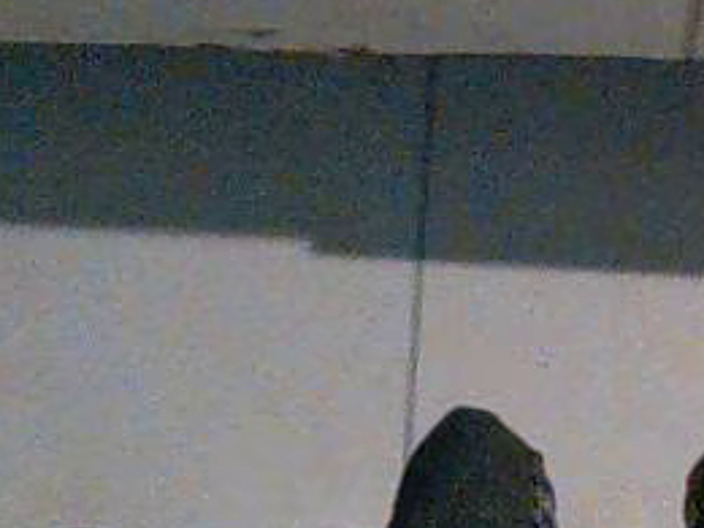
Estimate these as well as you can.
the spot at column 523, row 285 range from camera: 63.9 cm
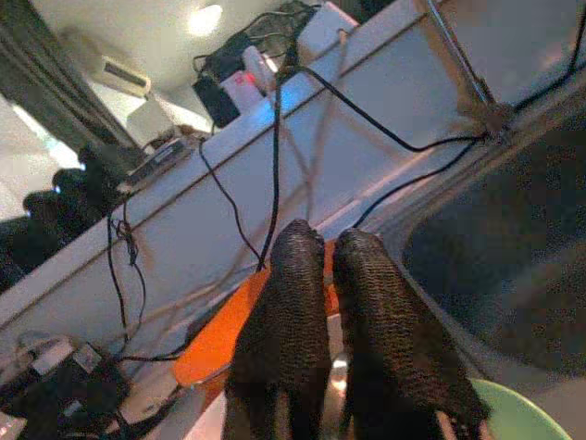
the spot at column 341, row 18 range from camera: 46.3 cm
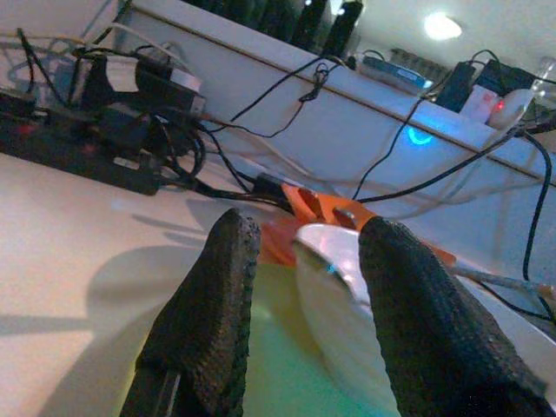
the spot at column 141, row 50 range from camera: 55.0 cm
